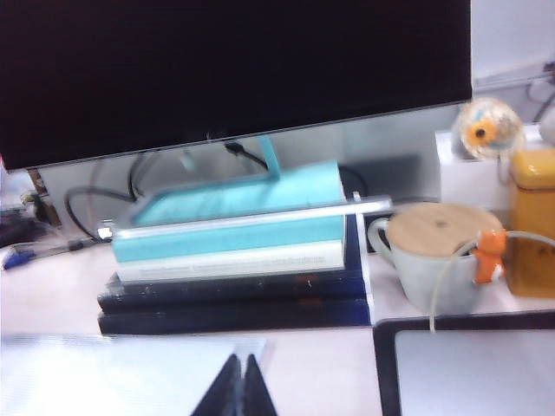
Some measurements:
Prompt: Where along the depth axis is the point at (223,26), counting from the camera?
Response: 38.7 centimetres.

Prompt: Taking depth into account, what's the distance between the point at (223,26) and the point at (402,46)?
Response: 17.5 centimetres.

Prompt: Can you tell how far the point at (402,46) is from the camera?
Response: 38.3 centimetres.

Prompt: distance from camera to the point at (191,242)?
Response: 42.2 centimetres.

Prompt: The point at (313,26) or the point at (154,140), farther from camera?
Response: The point at (154,140).

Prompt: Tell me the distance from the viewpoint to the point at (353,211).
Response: 40.2 centimetres.

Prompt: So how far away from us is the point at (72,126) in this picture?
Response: 44.4 centimetres.

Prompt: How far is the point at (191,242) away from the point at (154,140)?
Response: 12.3 centimetres.

